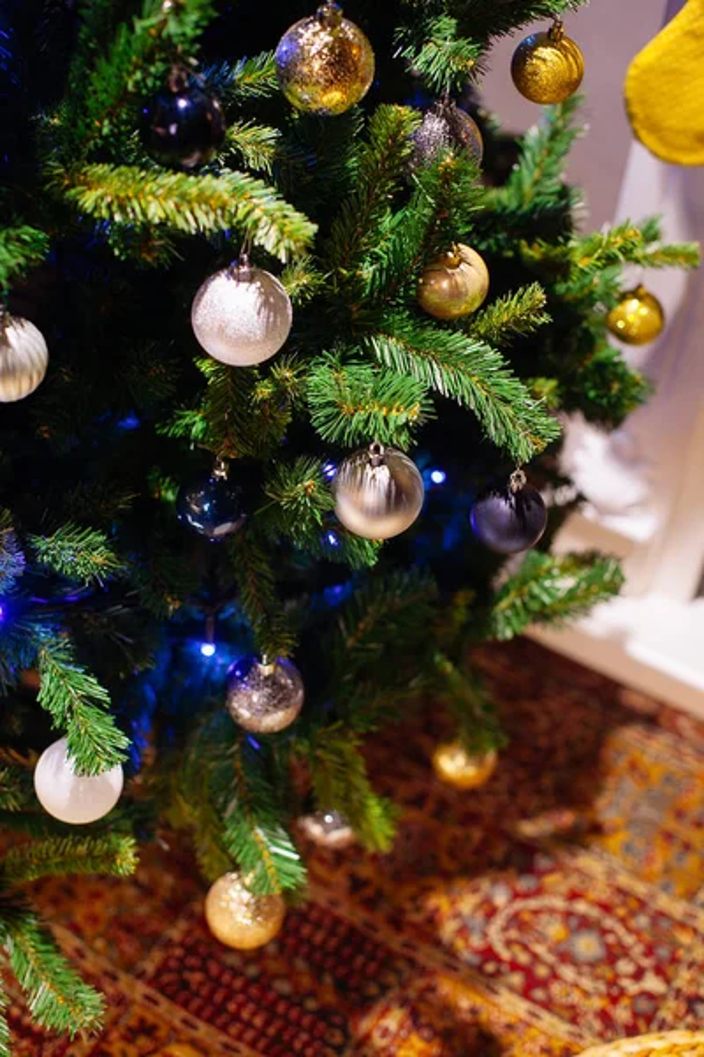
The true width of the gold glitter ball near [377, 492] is 6.4 centimetres.
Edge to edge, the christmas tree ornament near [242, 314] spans 6.9 centimetres.
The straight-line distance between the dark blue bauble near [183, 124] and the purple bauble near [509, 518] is 39.4 centimetres.
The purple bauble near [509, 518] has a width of 5.7 centimetres.
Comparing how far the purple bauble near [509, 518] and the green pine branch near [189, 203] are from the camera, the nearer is the green pine branch.
